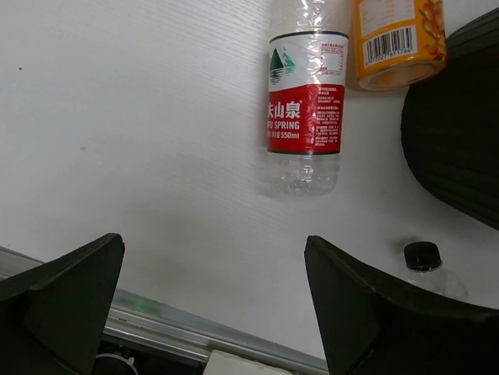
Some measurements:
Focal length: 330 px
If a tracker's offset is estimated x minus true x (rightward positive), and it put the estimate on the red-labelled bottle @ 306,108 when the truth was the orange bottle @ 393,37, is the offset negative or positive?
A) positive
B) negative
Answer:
B)
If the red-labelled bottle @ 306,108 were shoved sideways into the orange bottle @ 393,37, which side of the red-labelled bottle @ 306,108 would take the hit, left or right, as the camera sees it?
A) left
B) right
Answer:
B)
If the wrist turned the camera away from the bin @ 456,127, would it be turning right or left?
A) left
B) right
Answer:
A)
